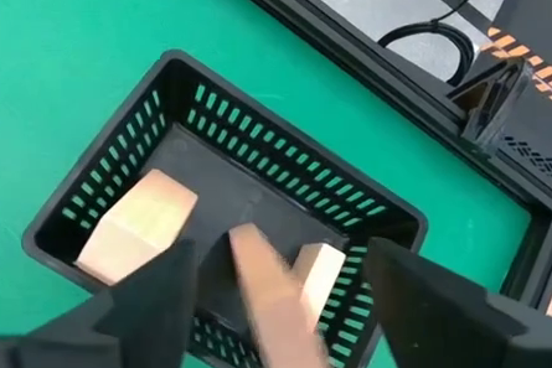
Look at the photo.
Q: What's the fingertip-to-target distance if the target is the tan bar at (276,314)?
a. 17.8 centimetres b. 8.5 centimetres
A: b
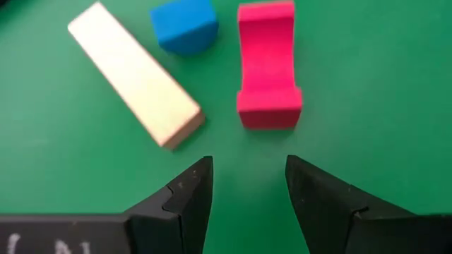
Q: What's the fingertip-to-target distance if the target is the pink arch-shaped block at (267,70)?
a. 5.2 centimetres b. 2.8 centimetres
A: a
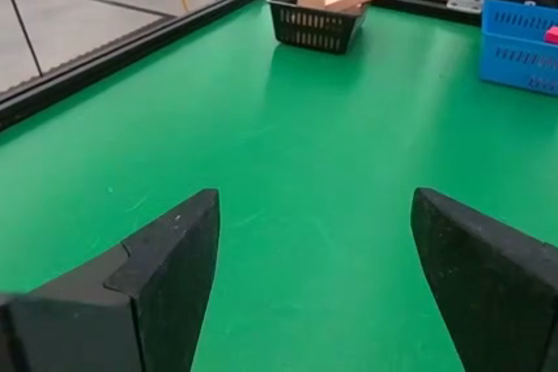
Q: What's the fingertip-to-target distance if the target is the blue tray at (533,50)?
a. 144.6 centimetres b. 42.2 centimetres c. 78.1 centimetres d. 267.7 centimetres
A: b
